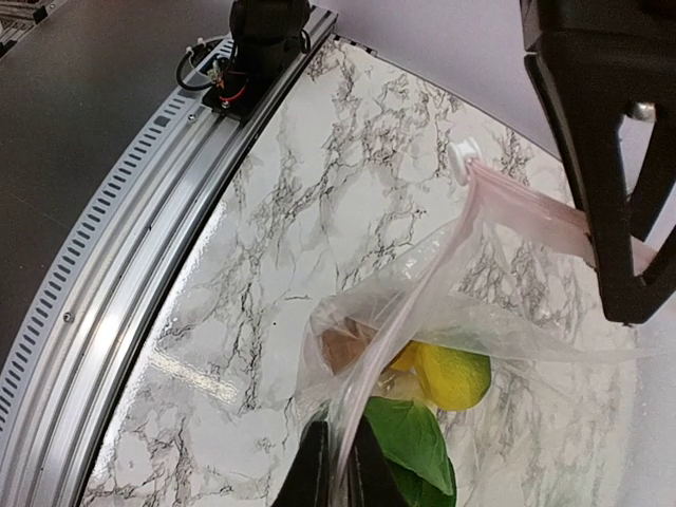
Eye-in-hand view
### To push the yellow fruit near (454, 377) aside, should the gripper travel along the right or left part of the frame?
right

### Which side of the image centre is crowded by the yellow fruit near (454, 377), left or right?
right

